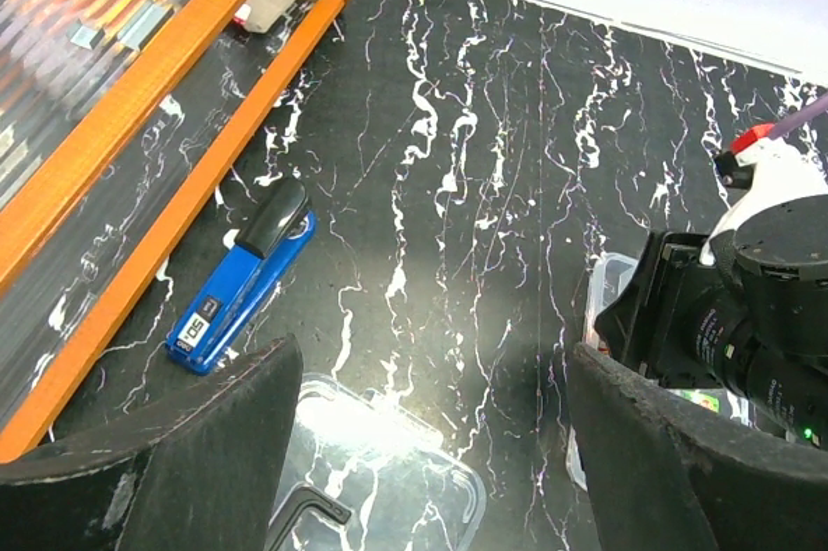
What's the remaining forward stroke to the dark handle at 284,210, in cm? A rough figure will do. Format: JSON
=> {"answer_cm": 21}
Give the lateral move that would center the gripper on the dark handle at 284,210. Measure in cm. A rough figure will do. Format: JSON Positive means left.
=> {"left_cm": 11}
